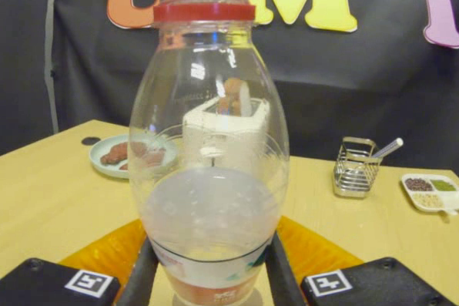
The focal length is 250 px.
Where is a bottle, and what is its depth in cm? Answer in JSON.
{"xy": [208, 136], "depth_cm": 7.6}
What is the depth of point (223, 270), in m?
0.093
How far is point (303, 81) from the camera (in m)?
0.612
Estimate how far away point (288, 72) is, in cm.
62.4
